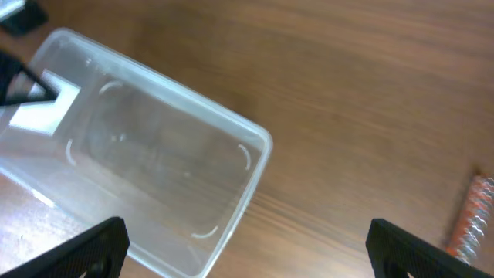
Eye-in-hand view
How far does the hand have to reach forward to get level with the container at (134, 151)?
a) 27.8 centimeters b) 14.0 centimeters c) 39.3 centimeters d) 19.7 centimeters
Answer: a)
